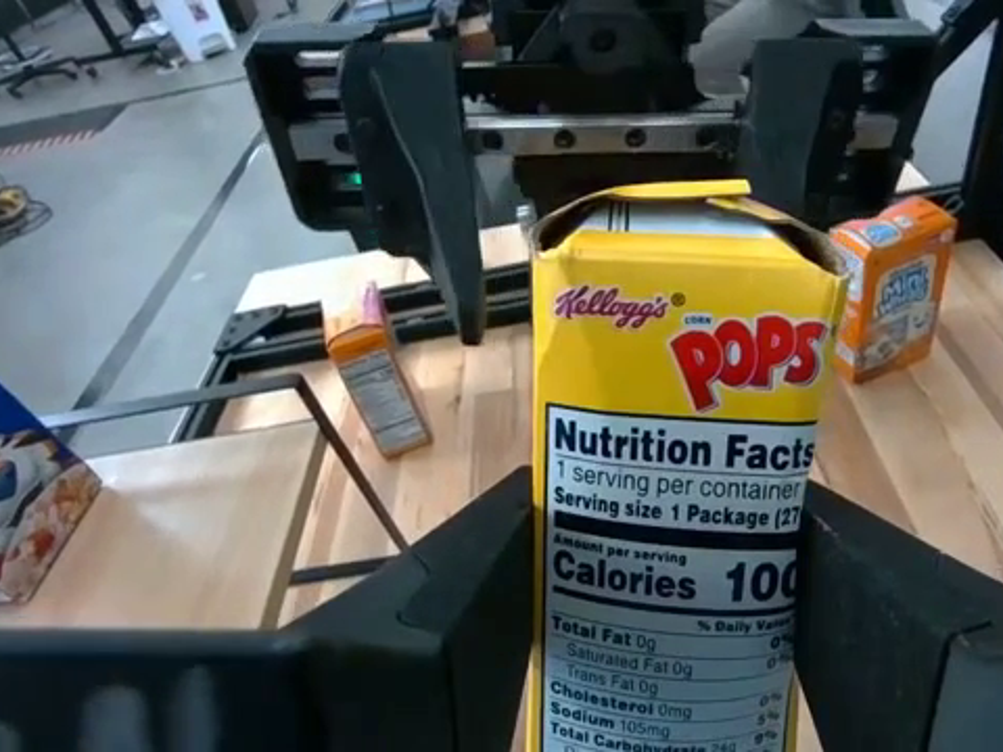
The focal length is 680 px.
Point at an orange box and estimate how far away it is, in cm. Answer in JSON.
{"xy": [360, 343], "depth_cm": 47.5}
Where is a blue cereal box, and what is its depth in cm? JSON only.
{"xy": [13, 489], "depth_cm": 31.4}
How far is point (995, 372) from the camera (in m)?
0.51
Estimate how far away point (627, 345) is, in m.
0.08
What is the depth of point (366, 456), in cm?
55.9
